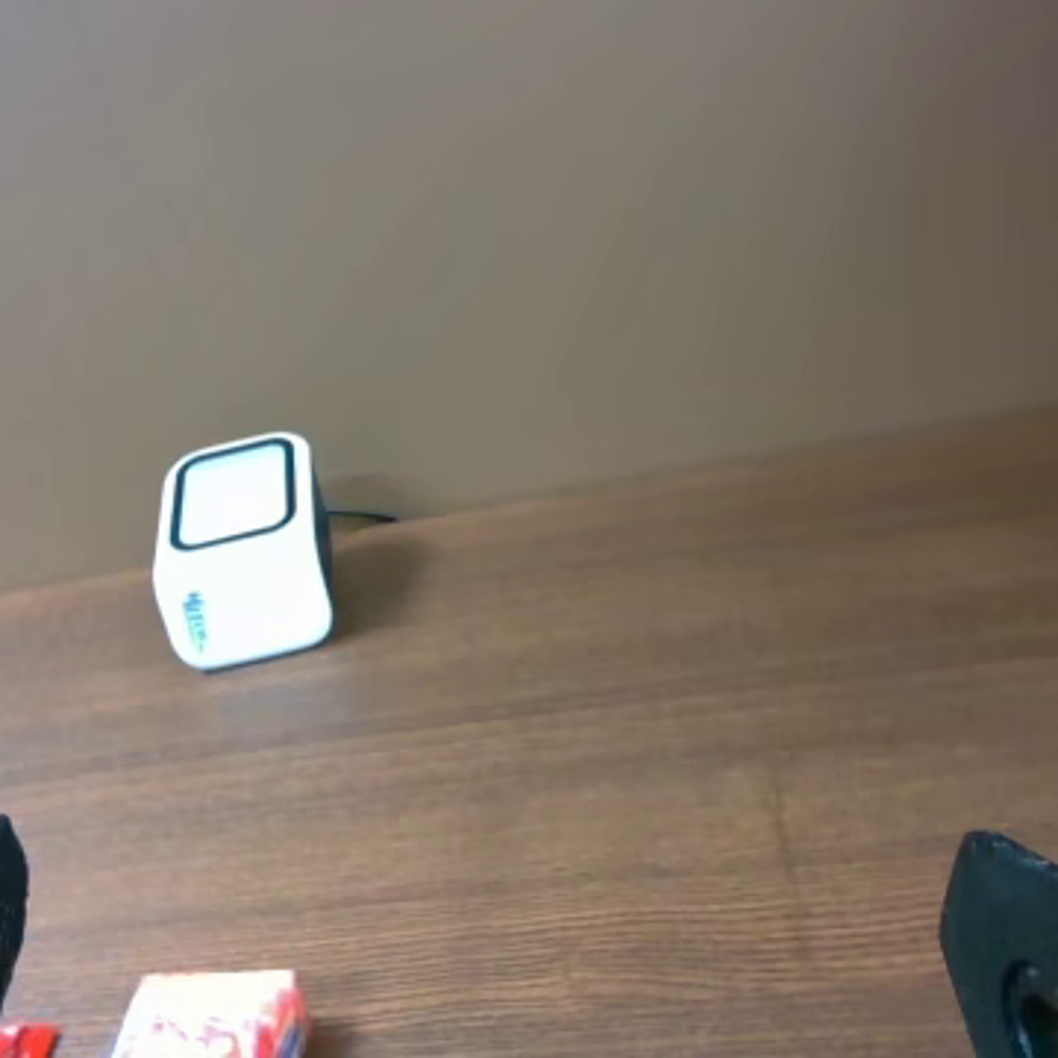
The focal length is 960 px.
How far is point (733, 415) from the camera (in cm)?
61.0
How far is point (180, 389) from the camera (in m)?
0.614
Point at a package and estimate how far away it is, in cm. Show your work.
Pixel: (204, 1015)
Edges: (127, 1013), (304, 1013)
Apparent span = 304 − 127 = 177 px
True span ≈ 4.9 cm
Distance from the camera = focal length × true span / apparent span = 960 × 4.9 / 177 = 26.6 cm
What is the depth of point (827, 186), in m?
0.548
